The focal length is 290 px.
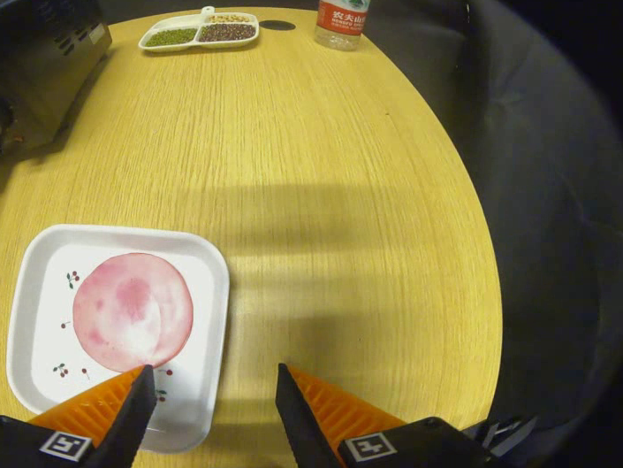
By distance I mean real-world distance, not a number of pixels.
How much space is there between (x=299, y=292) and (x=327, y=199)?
0.238 feet

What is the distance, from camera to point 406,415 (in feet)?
0.459

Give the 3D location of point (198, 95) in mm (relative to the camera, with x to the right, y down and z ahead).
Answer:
(-89, -144, 211)

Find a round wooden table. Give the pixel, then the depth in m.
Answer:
[339, 223], 0.184 m

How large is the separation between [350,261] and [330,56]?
274mm

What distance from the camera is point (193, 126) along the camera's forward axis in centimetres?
19.7

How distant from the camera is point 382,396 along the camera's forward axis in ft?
0.473

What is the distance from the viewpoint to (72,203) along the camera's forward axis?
0.503ft

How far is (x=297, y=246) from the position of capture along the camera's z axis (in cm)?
17.2

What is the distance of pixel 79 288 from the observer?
0.129 m

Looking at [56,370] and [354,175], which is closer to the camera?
[56,370]

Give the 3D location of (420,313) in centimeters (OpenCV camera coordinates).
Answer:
(7.4, 5.5, 16.8)

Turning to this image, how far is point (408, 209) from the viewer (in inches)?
7.84

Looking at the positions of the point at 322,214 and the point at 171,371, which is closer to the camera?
the point at 171,371

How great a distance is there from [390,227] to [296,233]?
65 millimetres

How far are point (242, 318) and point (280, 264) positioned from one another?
0.042 m

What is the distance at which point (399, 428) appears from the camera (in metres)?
0.073
